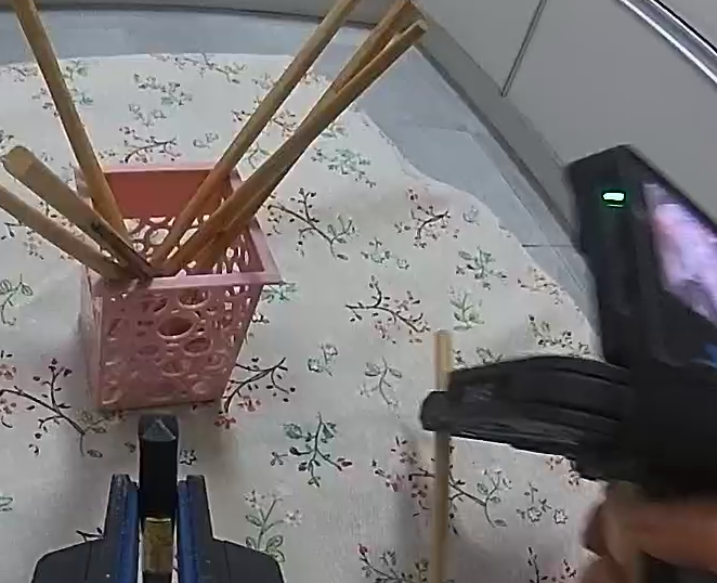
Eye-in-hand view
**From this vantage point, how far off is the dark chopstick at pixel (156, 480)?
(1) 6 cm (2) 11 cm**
2

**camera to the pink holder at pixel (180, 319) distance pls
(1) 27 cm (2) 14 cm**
1

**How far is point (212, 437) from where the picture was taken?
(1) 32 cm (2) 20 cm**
1

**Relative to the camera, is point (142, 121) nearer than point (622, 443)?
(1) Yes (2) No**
2

